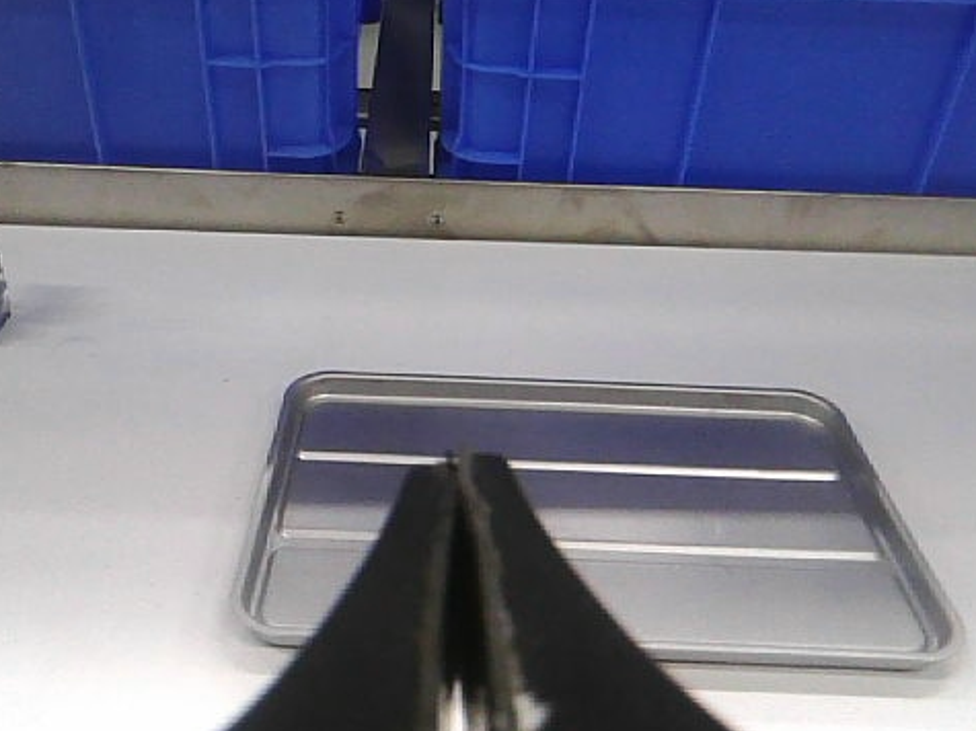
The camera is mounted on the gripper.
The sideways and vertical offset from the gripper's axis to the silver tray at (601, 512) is 6 centimeters right and 15 centimeters down.
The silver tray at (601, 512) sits 38 centimeters from the camera.
